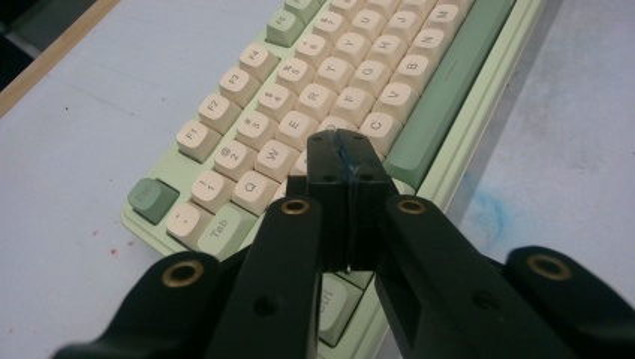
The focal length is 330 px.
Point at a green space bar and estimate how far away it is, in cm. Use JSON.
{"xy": [415, 147], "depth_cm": 14.0}
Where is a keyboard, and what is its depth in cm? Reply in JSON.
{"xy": [387, 69], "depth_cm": 16.4}
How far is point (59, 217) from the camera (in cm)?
22.3
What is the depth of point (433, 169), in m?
0.140
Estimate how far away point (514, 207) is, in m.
0.144
